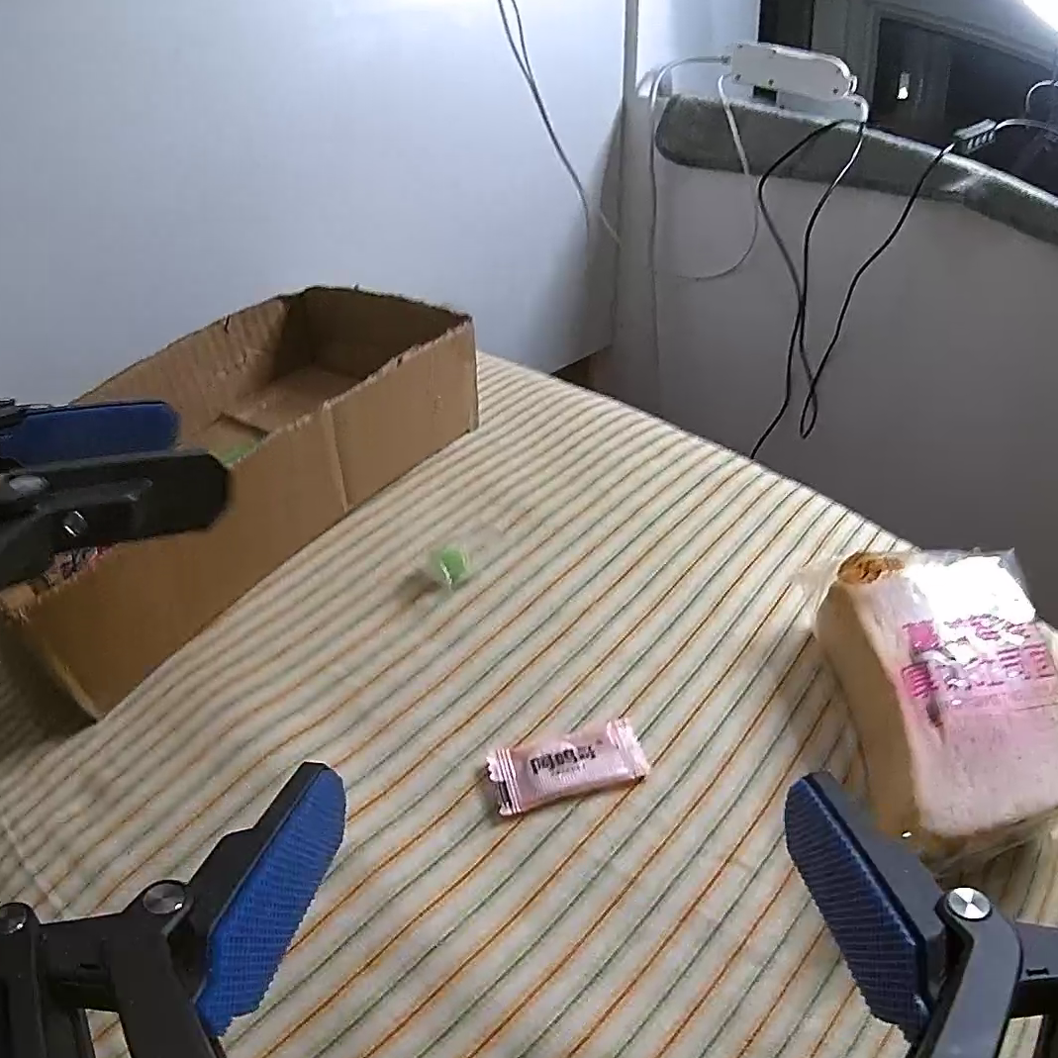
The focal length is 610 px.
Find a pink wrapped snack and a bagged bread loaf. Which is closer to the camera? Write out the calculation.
Pink wrapped snack: pixel (565, 765), depth ~ 18.3 cm
Bagged bread loaf: pixel (962, 698), depth ~ 15.8 cm
Comparison: 15.8 < 18.3
Closer: bagged bread loaf
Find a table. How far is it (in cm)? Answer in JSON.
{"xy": [654, 1022], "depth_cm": 13.3}
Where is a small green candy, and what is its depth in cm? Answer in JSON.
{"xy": [447, 564], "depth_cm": 23.6}
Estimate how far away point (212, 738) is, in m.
0.186
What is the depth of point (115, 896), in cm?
14.3
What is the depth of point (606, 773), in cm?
18.2
